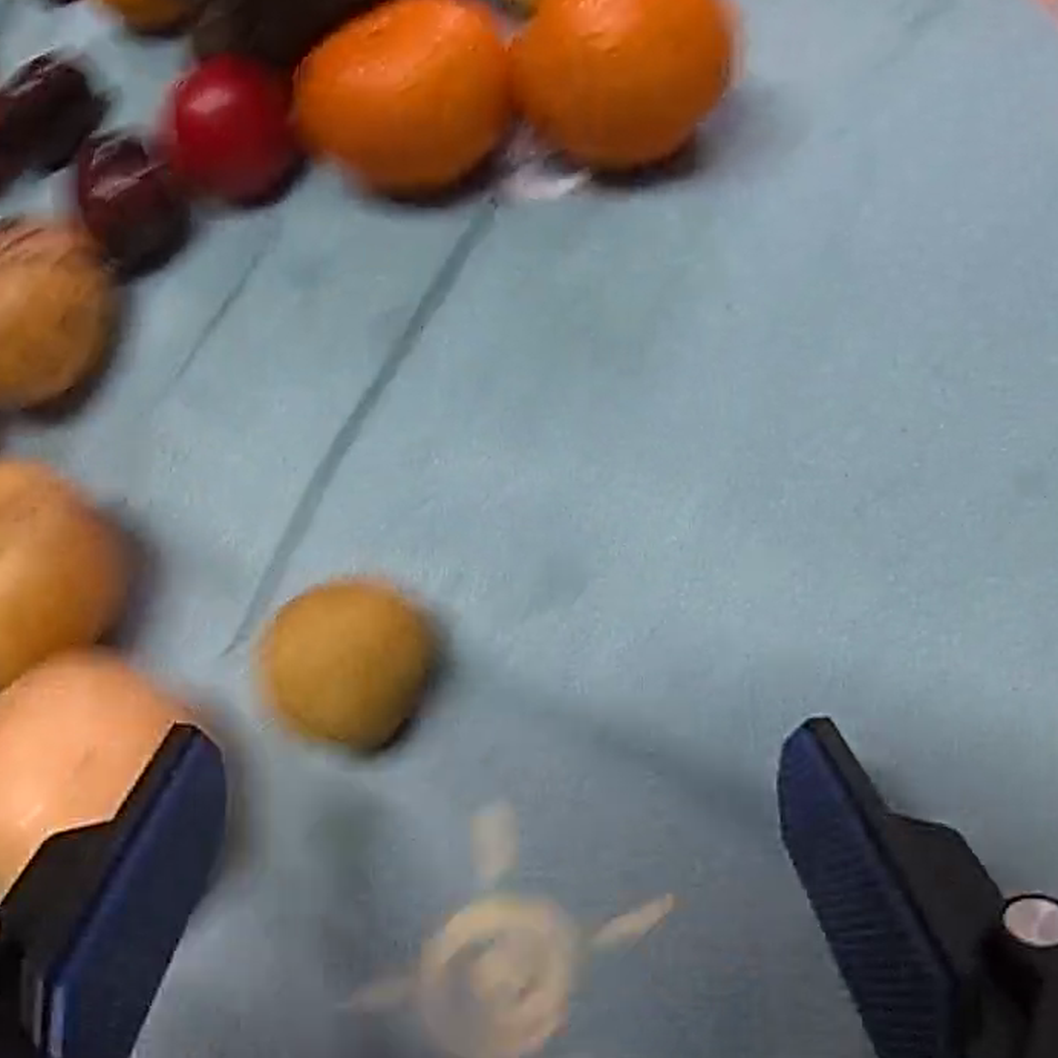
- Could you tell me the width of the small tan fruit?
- 2.8 centimetres
